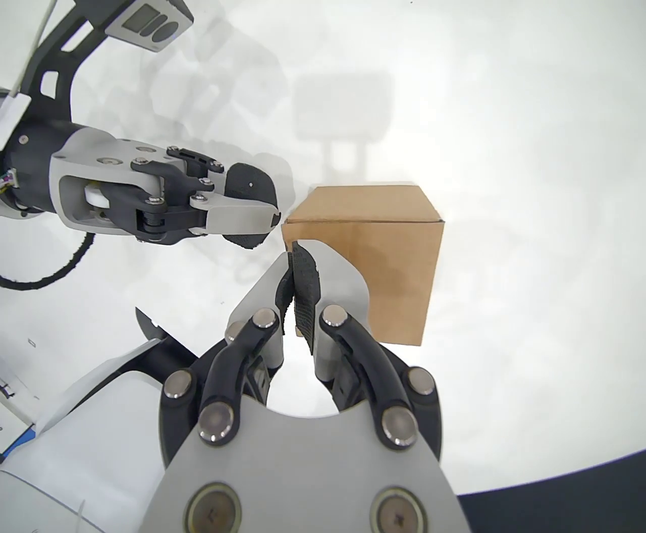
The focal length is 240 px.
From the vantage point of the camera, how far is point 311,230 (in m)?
0.13

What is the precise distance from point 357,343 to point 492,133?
175 mm

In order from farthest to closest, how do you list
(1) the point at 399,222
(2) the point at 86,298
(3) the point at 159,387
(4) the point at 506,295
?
(2) the point at 86,298 > (3) the point at 159,387 > (4) the point at 506,295 > (1) the point at 399,222

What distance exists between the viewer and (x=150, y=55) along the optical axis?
0.597 feet

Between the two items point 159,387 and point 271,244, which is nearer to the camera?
point 271,244

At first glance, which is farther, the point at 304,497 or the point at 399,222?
the point at 399,222

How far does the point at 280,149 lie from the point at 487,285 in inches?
8.32

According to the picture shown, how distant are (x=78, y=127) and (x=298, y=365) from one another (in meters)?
0.31

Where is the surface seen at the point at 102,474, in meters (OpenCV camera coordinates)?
(-0.270, 0.280, 0.289)

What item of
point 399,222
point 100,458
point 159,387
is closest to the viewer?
point 399,222

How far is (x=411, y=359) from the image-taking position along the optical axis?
0.870 ft

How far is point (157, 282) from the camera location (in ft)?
1.01

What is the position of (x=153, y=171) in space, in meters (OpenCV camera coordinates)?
(-0.083, -0.047, 0.127)

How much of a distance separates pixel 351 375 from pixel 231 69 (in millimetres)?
217

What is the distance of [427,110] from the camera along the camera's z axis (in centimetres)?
15.8

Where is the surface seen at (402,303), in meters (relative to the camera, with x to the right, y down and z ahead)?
(0.051, 0.024, 0.135)

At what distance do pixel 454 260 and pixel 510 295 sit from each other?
6.1 centimetres

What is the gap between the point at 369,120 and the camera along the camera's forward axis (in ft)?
0.56

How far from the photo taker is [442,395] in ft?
0.91

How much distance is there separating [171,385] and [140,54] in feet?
0.83

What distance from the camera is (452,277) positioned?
0.21 meters

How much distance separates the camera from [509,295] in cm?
20.0

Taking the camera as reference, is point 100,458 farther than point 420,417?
Yes
